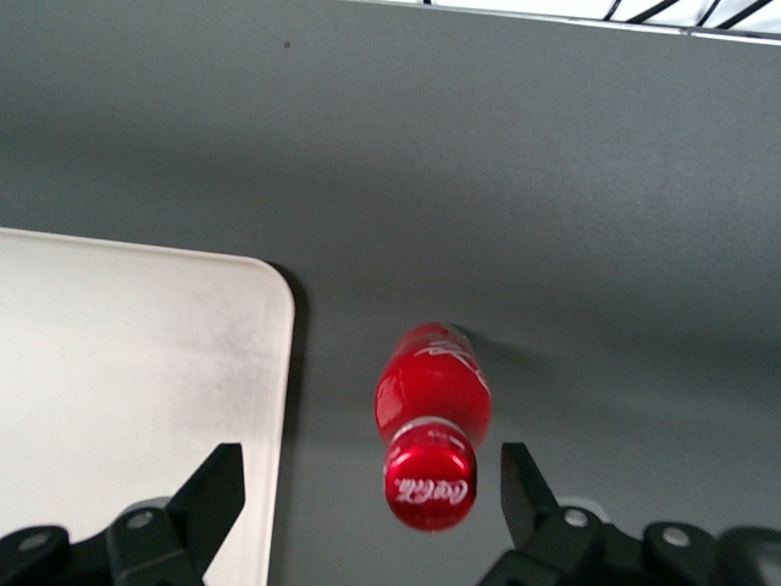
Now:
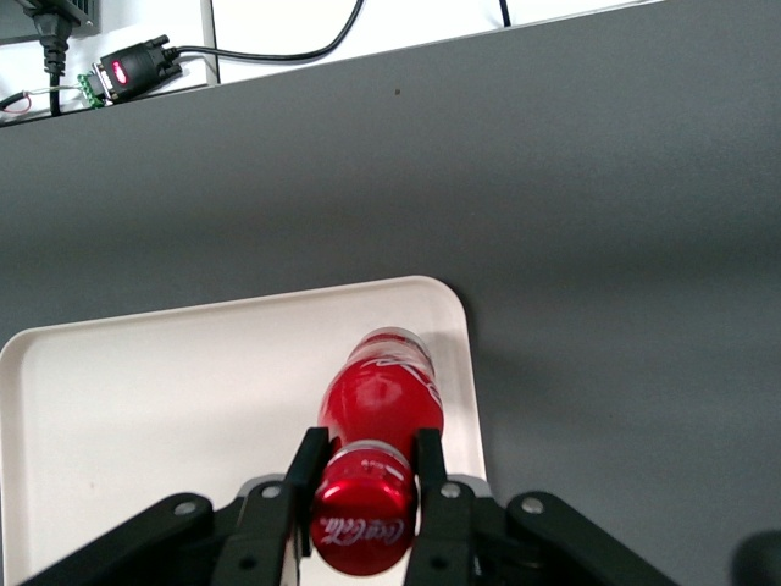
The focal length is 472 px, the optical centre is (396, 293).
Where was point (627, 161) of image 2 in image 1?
[504, 195]
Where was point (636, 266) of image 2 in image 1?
[478, 307]
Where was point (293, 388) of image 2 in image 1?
[102, 338]
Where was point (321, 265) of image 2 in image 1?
[159, 216]
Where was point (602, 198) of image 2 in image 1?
[466, 226]
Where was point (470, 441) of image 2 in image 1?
[268, 435]
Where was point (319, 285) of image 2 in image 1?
[152, 236]
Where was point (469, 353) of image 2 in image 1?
[288, 349]
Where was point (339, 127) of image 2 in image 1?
[213, 66]
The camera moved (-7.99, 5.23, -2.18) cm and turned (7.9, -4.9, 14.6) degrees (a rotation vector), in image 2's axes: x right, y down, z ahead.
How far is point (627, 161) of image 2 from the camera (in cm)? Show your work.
Match in image 1: (504, 195)
Lens distortion: small
With the camera's turn undone = (504, 195) rotated by (-7.9, 4.9, -14.6) degrees = (524, 230)
Shift in x = 524 - 627 = -103 px
Pixels from centre = 524 - 396 = 128 px
Depth = (focal length * move right - pixels from centre * move ahead) / shift = (472 * (-7.99) - 128 * (-2.18)) / (-103) = (-3771.28 - (-279.04)) / (-103) = -3492.24 / (-103) = 33.9 cm
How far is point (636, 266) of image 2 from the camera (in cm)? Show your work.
Match in image 1: (478, 307)
Lens distortion: small
With the camera's turn undone = (478, 307) rotated by (-7.9, 4.9, -14.6) degrees = (530, 346)
Shift in x = 530 - 636 = -106 px
Pixels from centre = 530 - 396 = 134 px
Depth = (focal length * move right - pixels from centre * move ahead) / shift = (472 * (-7.99) - 134 * (-2.18)) / (-106) = (-3771.28 - (-292.12)) / (-106) = -3479.16 / (-106) = 32.8 cm
